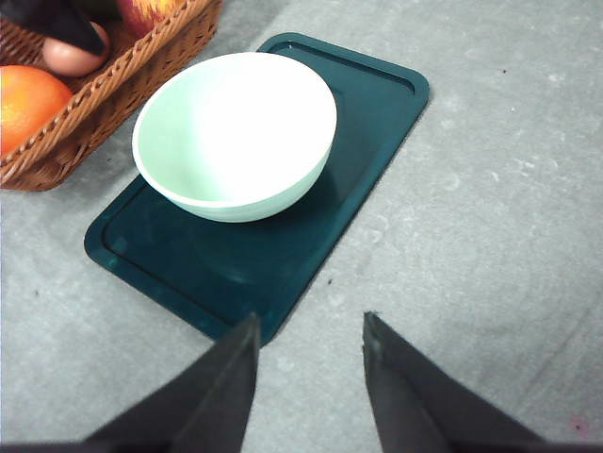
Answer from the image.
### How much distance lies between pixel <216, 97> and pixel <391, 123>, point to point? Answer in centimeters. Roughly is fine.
About 14 cm

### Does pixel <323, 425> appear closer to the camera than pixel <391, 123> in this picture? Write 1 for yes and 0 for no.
1

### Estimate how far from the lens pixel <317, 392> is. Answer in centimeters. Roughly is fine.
About 25 cm

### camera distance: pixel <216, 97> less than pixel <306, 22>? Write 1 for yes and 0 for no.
1

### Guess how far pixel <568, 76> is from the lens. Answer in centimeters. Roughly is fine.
About 35 cm

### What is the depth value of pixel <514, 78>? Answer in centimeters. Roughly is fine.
About 36 cm

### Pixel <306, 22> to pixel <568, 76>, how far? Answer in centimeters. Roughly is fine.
About 24 cm

